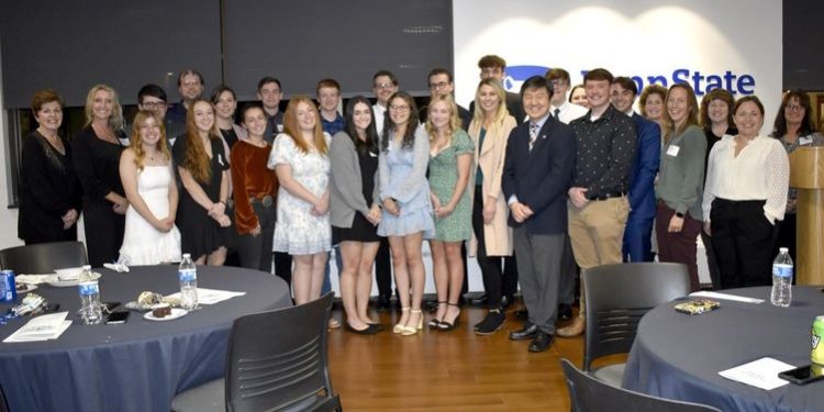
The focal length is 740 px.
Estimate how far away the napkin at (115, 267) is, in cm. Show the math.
Edges: (103, 264), (129, 270)
Real span ≈ 13.1 cm
Apparent span = √((129 − 103)² + (270 − 264)²) = 27 px
Distance = focal length × real span ÷ apparent span = 740 × 13.1 ÷ 27 = 359.0 cm
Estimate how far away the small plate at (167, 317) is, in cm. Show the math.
Edges: (143, 317), (189, 311)
Real span ≈ 17.0 cm
Apparent span = √((189 − 143)² + (317 − 311)²) = 46 px
Distance = focal length × real span ÷ apparent span = 740 × 17.0 ÷ 46 = 273.5 cm
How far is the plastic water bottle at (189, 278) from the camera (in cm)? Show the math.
Edges: (186, 253), (189, 310)
Real span ≈ 22.4 cm
Apparent span = √((189 − 186)² + (310 − 253)²) = 57 px
Distance = focal length × real span ÷ apparent span = 740 × 22.4 ÷ 57 = 290.8 cm
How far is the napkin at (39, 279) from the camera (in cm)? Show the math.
Edges: (15, 279), (58, 278)
Real span ≈ 20.0 cm
Apparent span = √((58 − 15)² + (279 − 278)²) = 43 px
Distance = focal length × real span ÷ apparent span = 740 × 20.0 ÷ 43 = 344.2 cm
